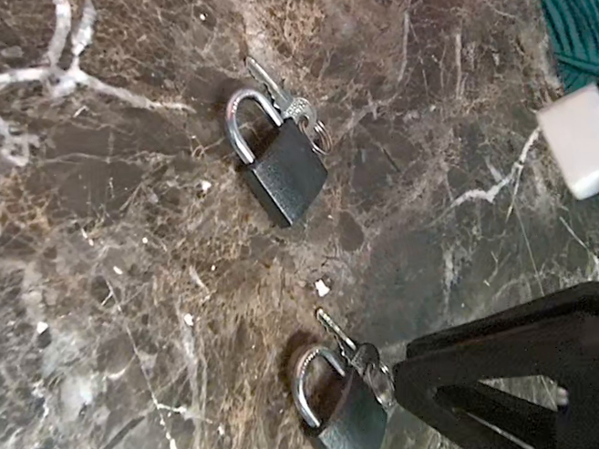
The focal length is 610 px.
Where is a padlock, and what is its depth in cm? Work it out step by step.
Pixel: (287, 173)
Endpoints: (236, 92), (307, 210)
Size in pixels = √((307 − 236)² + (210 − 92)²) = 138 px
Real size ≈ 5.2 cm
Distance = focal length × real size ÷ size in pixels = 610 × 5.2 ÷ 138 = 23.0 cm
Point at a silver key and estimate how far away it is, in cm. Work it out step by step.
Pixel: (287, 101)
Endpoints: (247, 59), (325, 140)
Size in pixels = √((325 − 247)² + (140 − 59)²) = 112 px
Real size ≈ 4.9 cm
Distance = focal length × real size ÷ size in pixels = 610 × 4.9 ÷ 112 = 26.7 cm
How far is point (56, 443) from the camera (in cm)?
17.3
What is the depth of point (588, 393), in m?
0.191
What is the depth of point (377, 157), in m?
0.299
